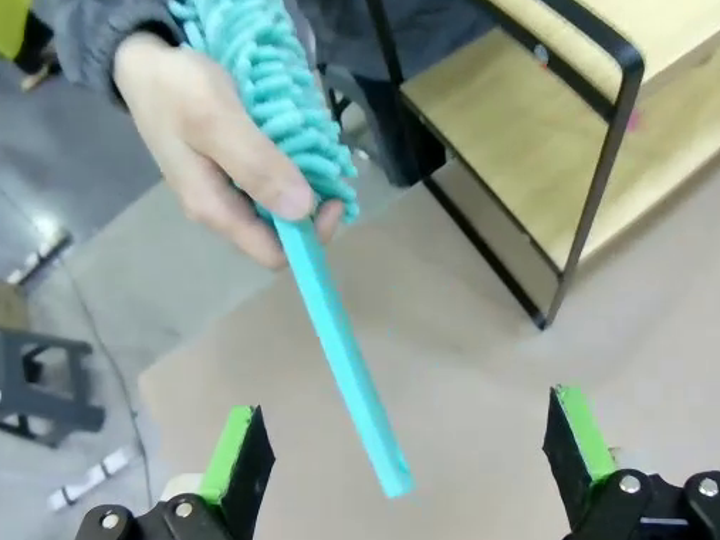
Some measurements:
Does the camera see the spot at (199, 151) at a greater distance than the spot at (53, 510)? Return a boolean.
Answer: False
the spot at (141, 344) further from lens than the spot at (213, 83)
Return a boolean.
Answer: True
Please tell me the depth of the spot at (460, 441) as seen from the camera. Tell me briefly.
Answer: Roughly 444 millimetres.
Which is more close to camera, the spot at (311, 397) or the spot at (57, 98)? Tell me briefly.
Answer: The spot at (311, 397) is nearer the lens.
